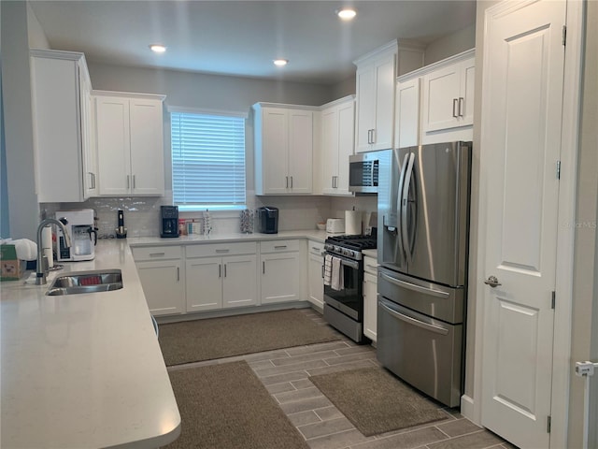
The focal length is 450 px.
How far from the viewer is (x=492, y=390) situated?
104 inches

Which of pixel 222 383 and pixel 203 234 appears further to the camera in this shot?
pixel 203 234

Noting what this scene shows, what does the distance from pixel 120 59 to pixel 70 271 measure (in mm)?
2611

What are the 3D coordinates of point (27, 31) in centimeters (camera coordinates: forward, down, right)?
(311, -135, -190)

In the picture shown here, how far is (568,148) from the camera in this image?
216cm

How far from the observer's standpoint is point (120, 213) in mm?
4918

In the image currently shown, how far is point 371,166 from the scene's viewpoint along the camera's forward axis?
4.16 metres

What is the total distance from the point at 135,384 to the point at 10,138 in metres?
2.65

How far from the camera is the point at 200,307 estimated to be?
486 centimetres

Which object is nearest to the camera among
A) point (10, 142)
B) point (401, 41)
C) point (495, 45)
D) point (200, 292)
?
point (495, 45)

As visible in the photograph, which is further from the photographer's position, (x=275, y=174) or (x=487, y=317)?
(x=275, y=174)

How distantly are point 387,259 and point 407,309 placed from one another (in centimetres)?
41

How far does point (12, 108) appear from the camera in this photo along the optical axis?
10.2 feet

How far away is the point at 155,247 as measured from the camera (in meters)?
4.64

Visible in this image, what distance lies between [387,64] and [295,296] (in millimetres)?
2744

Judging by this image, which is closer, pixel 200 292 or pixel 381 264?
pixel 381 264

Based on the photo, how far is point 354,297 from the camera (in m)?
4.12

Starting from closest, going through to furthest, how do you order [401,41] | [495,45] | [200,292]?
1. [495,45]
2. [401,41]
3. [200,292]

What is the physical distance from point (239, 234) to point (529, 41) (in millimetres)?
3780

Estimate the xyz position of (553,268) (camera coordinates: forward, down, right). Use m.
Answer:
(2.26, 0.22, 1.29)

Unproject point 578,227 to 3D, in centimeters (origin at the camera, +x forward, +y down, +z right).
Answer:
(213, 2, 134)

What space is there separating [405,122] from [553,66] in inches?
63.0

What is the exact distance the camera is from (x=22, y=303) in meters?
2.19
